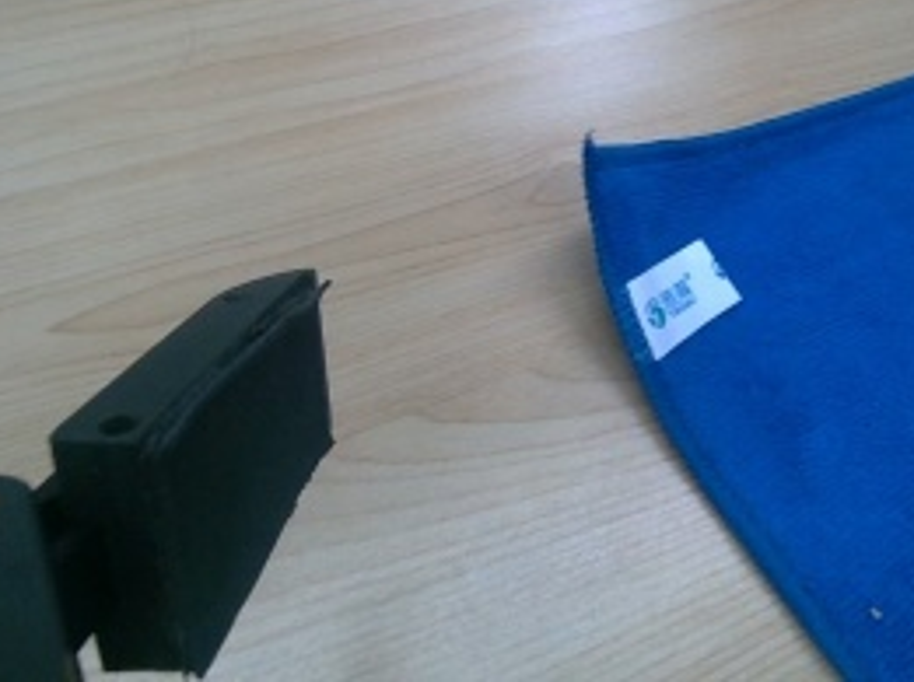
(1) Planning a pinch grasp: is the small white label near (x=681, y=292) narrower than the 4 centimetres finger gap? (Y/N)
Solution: Y
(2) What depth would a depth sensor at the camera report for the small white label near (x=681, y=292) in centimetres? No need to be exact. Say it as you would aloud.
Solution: Twenty centimetres
